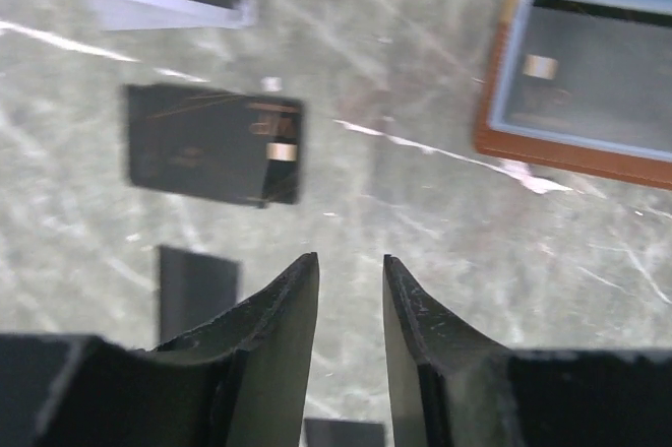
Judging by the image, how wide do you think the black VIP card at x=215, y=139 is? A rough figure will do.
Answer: 58 mm
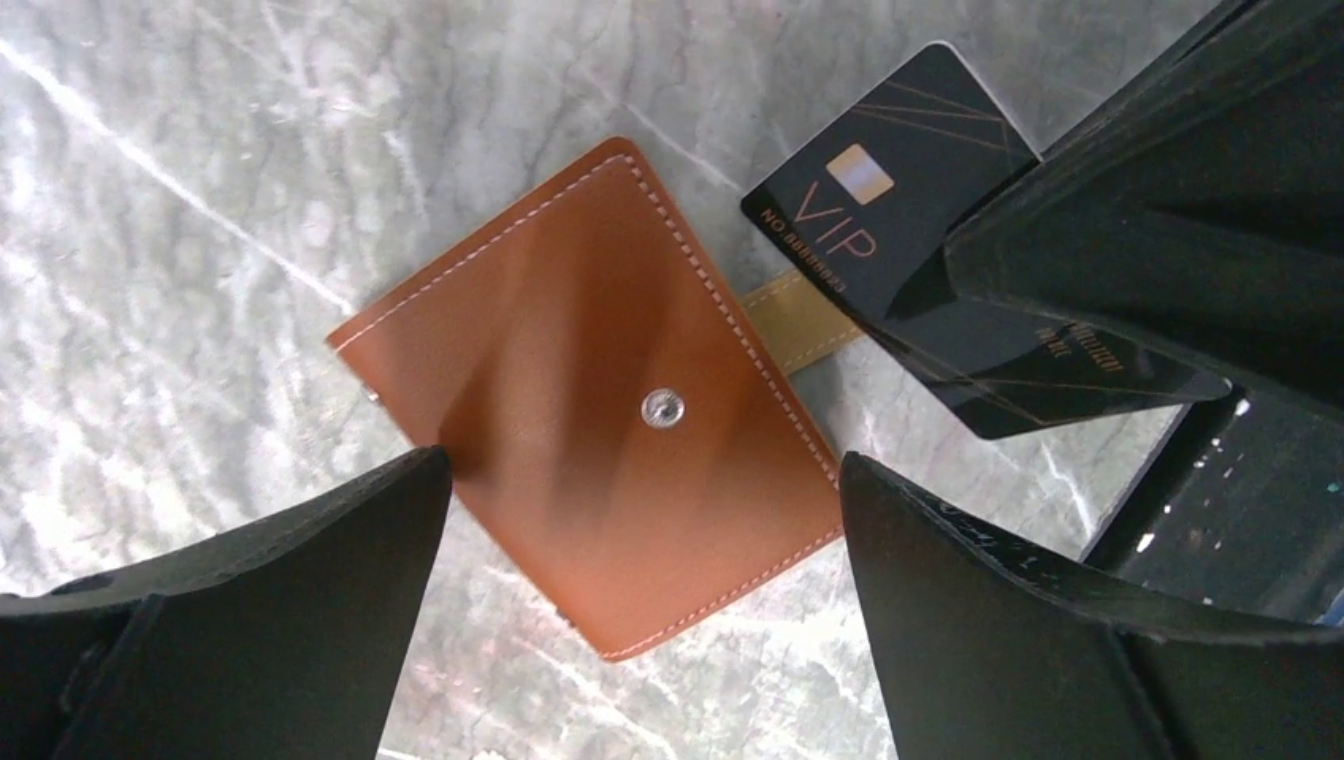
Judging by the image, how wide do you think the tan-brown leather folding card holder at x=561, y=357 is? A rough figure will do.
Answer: 76 mm
